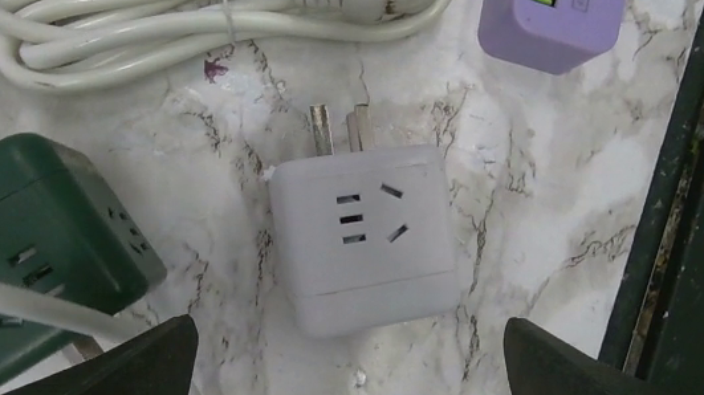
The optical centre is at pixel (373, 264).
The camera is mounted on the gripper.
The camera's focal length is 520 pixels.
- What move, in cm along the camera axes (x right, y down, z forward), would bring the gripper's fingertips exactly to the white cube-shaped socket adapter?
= (0.4, -2.6, 1.6)
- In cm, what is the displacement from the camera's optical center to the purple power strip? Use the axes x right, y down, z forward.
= (7.1, -9.9, 20.3)
